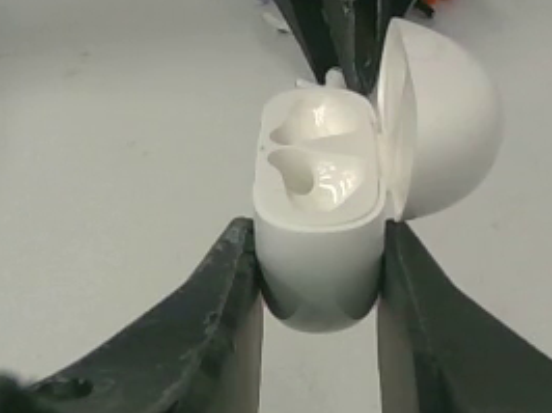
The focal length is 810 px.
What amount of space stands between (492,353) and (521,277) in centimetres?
30.8

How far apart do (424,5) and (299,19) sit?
12.3cm

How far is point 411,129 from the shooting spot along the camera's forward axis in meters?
0.121

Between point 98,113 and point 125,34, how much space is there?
0.081 metres

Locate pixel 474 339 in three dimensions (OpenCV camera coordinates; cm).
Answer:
(2.3, 1.5, 9.2)

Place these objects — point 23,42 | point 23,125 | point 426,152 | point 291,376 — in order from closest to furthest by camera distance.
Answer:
1. point 426,152
2. point 291,376
3. point 23,125
4. point 23,42

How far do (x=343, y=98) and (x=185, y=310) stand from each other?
58 millimetres

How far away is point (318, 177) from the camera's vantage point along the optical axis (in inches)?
5.19

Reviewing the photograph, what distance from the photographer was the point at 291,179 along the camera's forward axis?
0.132 metres

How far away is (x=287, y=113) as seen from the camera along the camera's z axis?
0.469ft

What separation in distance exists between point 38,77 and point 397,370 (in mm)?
420

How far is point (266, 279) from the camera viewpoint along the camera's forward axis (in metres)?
0.130

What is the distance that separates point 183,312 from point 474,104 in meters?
0.054

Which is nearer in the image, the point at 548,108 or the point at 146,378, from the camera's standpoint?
the point at 146,378

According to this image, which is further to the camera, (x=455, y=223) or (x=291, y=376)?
(x=455, y=223)

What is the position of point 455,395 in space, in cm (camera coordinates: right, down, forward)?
(1.6, 1.7, 7.4)

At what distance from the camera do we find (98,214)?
16.10 inches

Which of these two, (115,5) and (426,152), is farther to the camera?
(115,5)

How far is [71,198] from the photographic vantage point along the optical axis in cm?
41.7

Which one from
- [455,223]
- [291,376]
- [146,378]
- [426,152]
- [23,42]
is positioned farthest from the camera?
[23,42]

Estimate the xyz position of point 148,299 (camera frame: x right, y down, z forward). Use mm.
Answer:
(-57, 41, 373)

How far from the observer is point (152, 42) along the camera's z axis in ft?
1.687

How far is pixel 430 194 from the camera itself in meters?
0.125
